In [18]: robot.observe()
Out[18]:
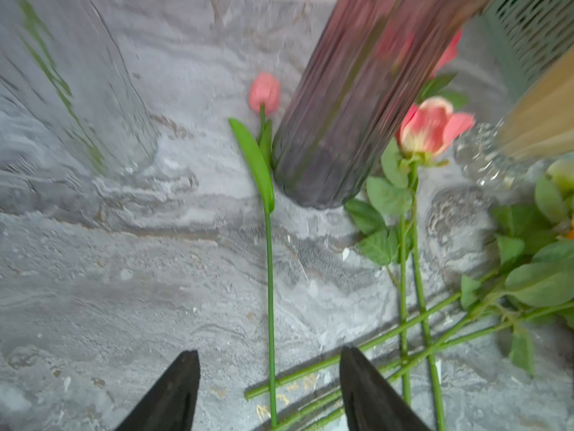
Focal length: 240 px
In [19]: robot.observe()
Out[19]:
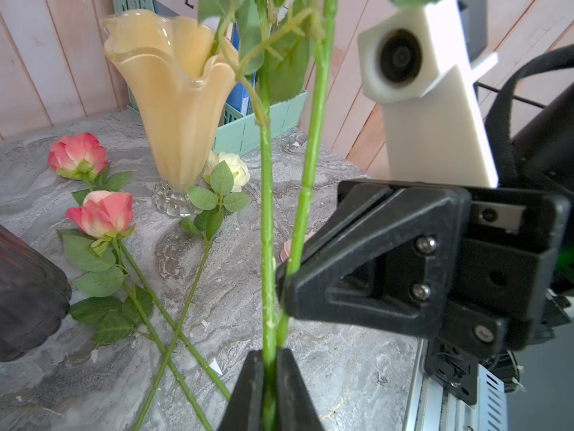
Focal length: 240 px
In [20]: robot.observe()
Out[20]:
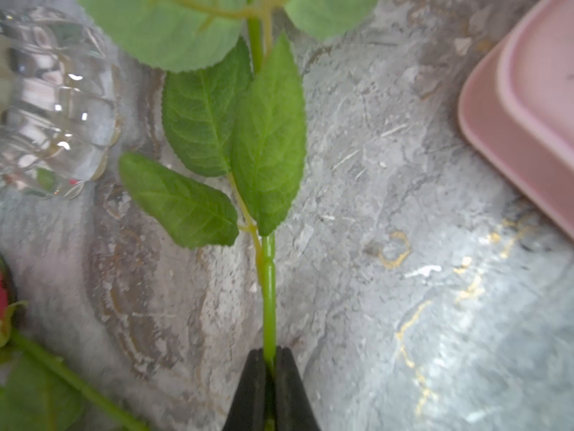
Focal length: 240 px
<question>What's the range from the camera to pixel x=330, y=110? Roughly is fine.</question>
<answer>I'd say 102 mm.</answer>
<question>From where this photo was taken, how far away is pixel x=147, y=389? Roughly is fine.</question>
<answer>Maybe 120 mm.</answer>
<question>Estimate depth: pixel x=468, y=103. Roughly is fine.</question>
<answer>89 mm, roughly.</answer>
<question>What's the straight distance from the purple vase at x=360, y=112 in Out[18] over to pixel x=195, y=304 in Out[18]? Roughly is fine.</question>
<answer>Roughly 199 mm in a straight line.</answer>
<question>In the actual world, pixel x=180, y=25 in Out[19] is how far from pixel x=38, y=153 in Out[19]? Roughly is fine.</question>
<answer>About 324 mm, straight-line.</answer>
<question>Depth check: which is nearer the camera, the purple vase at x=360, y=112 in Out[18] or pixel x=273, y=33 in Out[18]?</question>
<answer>The purple vase at x=360, y=112 in Out[18], it seems.</answer>
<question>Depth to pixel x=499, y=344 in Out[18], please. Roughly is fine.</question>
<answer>About 261 mm.</answer>
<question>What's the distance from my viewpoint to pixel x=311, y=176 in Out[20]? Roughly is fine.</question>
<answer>The depth is 104 mm.</answer>
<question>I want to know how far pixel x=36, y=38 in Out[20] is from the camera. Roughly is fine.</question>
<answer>Depth: 100 mm.</answer>
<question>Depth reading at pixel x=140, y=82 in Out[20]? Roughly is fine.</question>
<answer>116 mm.</answer>
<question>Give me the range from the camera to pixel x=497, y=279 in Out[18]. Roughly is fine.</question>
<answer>The depth is 275 mm.</answer>
